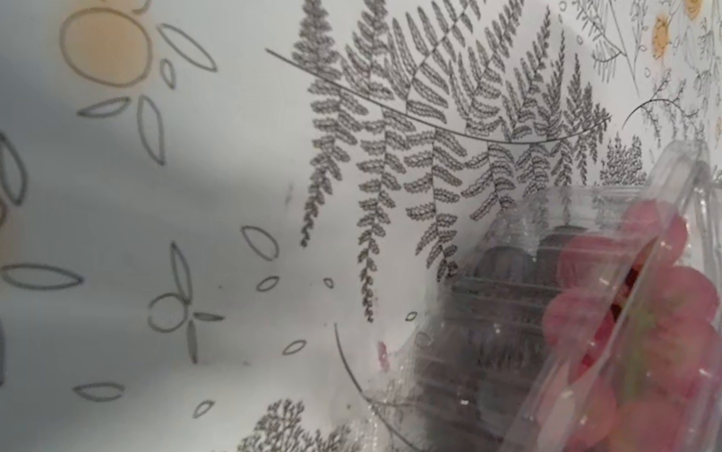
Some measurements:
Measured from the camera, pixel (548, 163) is 203 mm away.
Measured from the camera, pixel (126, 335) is 110 mm away.
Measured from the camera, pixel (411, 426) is 158 mm away.
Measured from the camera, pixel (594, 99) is 223 mm away.
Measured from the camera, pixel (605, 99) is 232 mm away.
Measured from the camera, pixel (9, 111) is 95 mm away.
